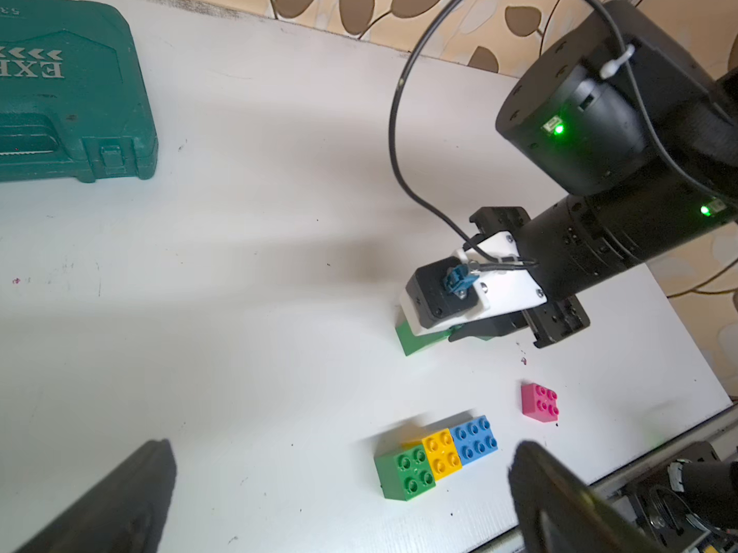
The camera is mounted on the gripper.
[request] Quick question: up or down in the image to get the gripper away from the small green brick at column 404, row 473?
[reply] Up
[request] Which side of the small green brick at column 404, row 473 are the gripper jaws on in the image, right or left?
[reply] Left
[request] Would the yellow brick at column 439, row 443 need to be moved right to sit directly in line with the unmoving gripper? (Y/N)
[reply] N
